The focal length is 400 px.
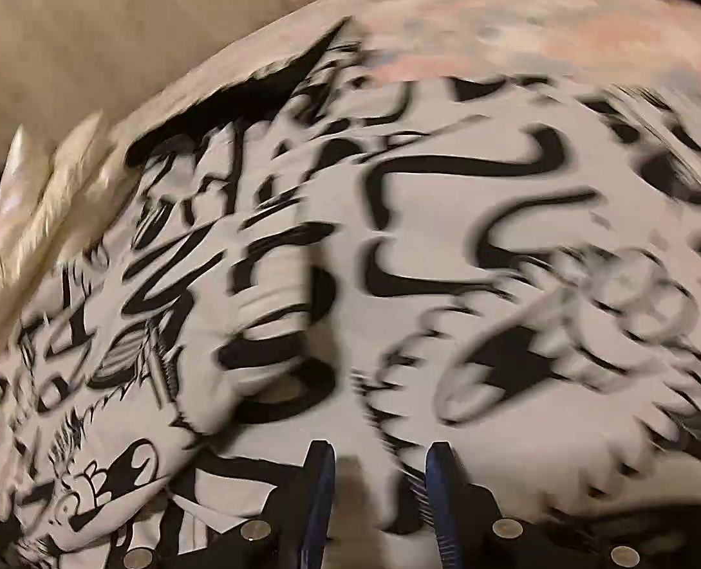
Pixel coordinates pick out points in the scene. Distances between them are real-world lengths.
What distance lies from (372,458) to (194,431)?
8.5cm

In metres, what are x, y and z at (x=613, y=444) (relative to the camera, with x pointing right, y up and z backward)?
(0.086, -0.049, -0.101)

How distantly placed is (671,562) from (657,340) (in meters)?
0.08

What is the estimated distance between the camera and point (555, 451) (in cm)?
10.9

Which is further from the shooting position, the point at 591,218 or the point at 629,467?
the point at 591,218

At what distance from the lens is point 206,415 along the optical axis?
16.5 centimetres

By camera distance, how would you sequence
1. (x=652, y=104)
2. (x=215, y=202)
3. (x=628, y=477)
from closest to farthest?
(x=628, y=477) < (x=652, y=104) < (x=215, y=202)

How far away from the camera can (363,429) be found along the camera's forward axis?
146mm

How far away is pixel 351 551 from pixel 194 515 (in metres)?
0.08

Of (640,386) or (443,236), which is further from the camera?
(443,236)

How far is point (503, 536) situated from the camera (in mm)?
68

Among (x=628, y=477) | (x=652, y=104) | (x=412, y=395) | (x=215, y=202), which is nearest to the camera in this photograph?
(x=628, y=477)

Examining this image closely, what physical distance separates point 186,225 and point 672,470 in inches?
13.49

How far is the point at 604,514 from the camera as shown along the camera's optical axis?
0.09 meters

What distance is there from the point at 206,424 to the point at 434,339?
0.11m

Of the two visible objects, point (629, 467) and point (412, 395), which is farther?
point (412, 395)

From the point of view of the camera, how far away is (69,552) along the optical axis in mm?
162

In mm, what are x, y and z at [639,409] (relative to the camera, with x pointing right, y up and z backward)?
(98, -38, -105)

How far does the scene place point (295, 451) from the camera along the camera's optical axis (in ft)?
0.50

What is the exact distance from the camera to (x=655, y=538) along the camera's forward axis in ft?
0.25

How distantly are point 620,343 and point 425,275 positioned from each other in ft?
0.29

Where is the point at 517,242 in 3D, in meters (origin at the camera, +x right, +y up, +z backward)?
(0.075, 0.021, -0.170)

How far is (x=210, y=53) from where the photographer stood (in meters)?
1.22
